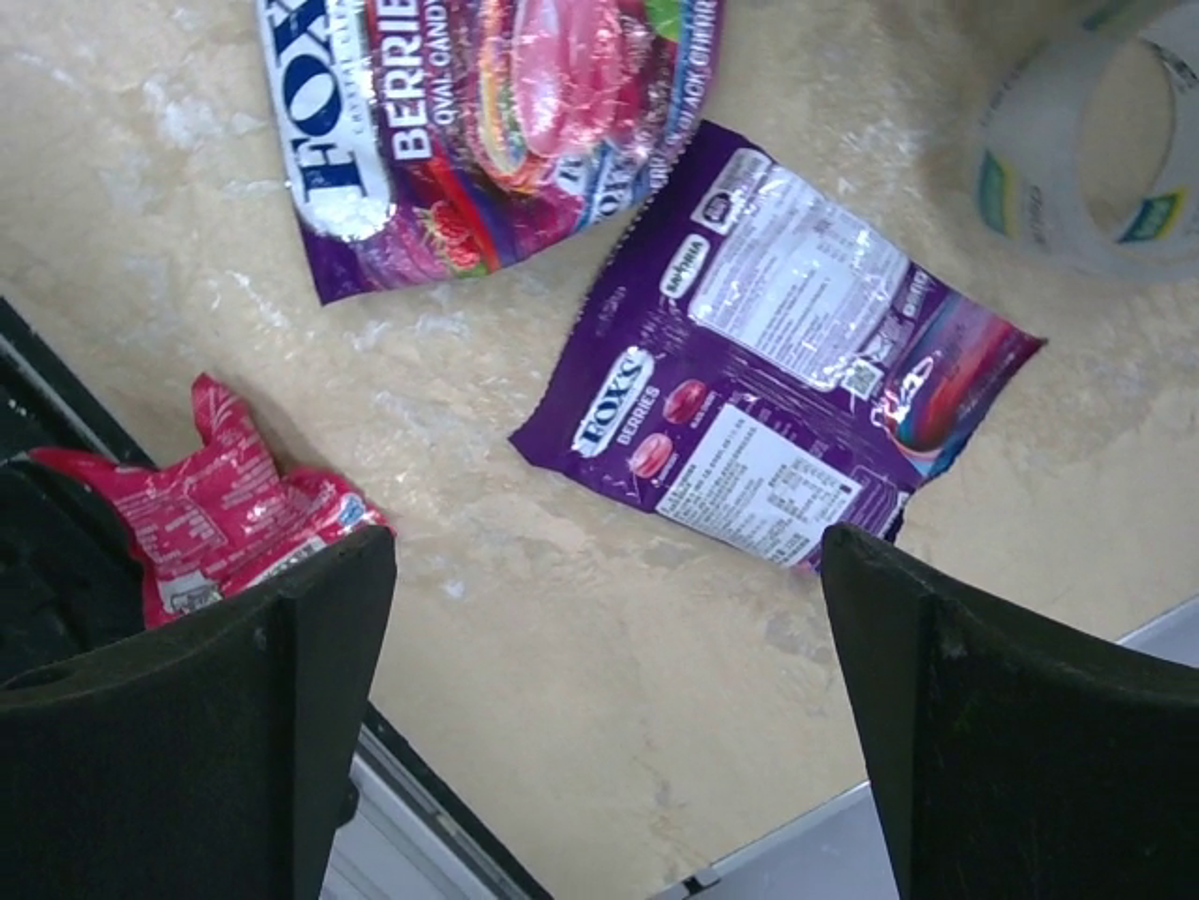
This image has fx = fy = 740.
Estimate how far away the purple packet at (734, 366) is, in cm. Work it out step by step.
Real size ≈ 14.5 cm
Edges: (600, 275), (916, 490)
Size in the image = √((916 − 600)² + (490 − 275)²) = 382 px
Depth = focal length × real size / size in the image = 740 × 14.5 / 382 = 28.1 cm
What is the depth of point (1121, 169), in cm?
28.3
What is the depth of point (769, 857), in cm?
38.3
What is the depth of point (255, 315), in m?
0.261
